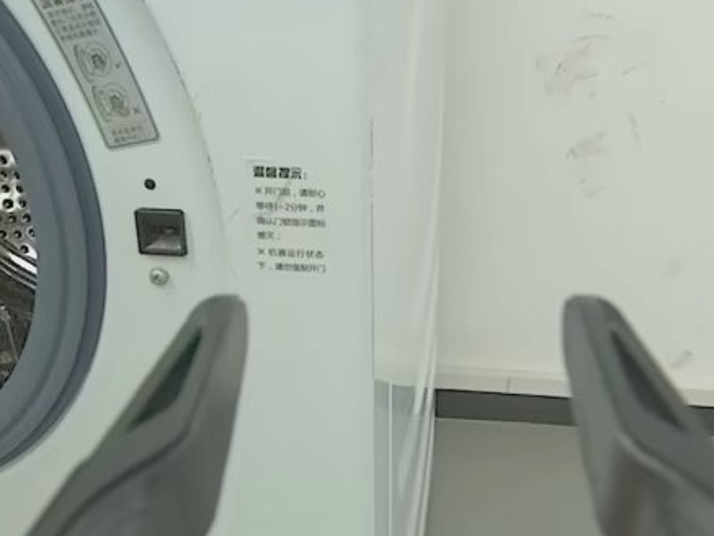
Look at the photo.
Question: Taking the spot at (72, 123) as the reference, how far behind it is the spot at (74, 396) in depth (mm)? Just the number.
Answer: 59

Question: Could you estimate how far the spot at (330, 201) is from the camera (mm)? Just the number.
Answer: 331

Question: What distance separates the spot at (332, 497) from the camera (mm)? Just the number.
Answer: 392

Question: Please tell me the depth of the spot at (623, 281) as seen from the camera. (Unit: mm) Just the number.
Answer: 950

